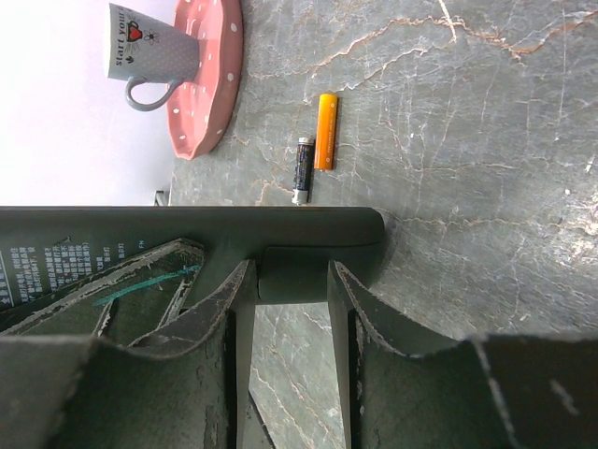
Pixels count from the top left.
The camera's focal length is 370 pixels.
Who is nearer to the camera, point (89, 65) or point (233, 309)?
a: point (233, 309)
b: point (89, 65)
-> a
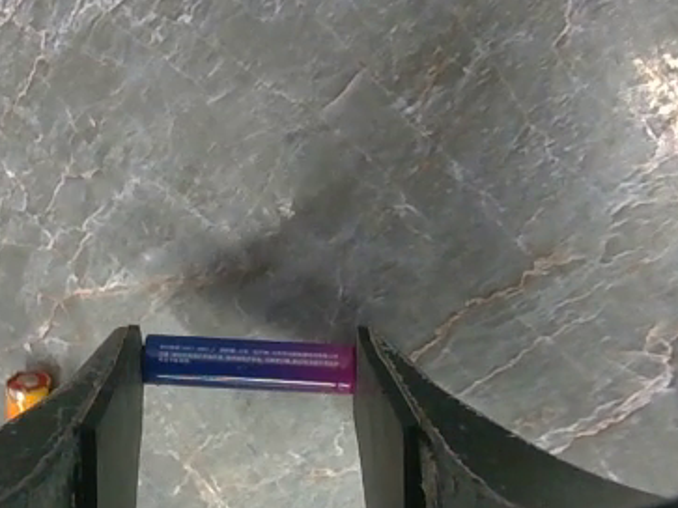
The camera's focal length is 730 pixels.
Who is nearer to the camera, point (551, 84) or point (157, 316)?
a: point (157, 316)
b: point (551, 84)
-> b
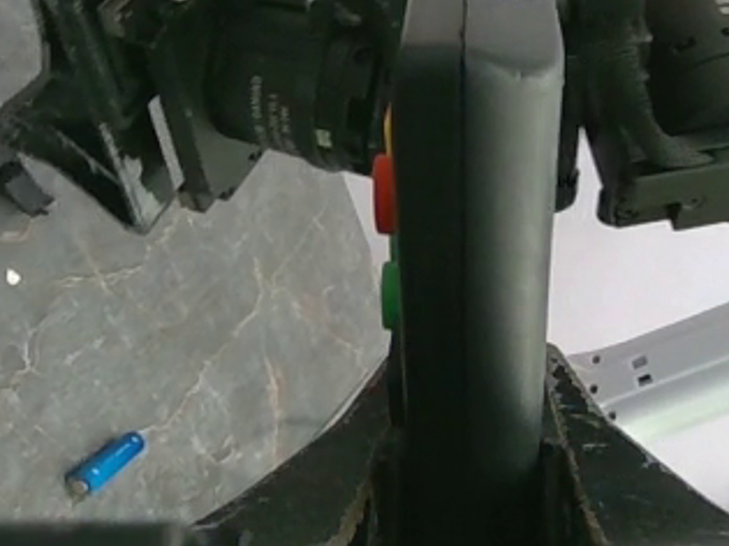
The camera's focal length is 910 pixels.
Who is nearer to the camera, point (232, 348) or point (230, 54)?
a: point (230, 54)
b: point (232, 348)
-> a
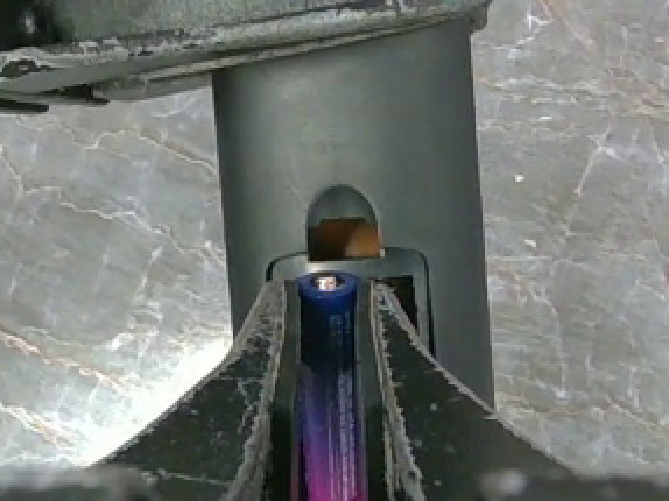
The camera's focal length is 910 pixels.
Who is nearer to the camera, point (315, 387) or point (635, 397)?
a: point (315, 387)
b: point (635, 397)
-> a
